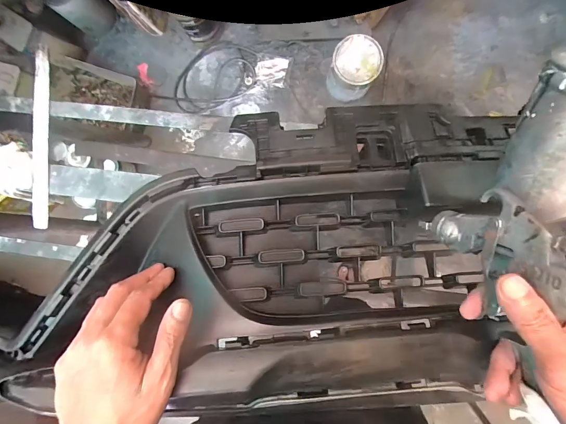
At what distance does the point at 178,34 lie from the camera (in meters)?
1.240

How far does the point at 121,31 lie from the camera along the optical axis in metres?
1.276

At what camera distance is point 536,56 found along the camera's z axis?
1167mm

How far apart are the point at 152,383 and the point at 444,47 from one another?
136.3 cm

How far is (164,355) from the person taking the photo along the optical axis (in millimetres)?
253

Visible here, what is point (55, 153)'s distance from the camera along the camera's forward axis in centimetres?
121.5

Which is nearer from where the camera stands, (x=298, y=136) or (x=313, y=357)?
(x=313, y=357)

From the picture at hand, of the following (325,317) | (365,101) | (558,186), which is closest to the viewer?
(558,186)

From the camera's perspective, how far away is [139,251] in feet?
1.151

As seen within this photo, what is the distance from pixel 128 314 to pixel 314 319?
0.171 meters

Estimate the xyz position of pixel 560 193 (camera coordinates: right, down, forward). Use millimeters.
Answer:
(199, -14, 235)

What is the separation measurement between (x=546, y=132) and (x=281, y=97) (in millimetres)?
1125

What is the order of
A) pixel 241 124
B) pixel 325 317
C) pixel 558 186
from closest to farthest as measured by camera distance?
pixel 558 186 → pixel 325 317 → pixel 241 124

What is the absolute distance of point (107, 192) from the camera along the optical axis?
547mm

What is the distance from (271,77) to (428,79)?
0.581 meters

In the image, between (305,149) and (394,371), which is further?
(305,149)

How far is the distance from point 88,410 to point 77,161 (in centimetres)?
122.6

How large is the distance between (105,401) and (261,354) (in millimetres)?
119

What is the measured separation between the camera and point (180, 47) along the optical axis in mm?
1262

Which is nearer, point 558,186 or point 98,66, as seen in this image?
point 558,186

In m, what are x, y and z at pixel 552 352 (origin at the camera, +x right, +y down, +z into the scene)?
(0.162, 0.085, 0.198)

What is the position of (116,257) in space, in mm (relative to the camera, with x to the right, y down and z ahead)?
(-171, 47, 336)

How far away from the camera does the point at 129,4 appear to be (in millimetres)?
1089
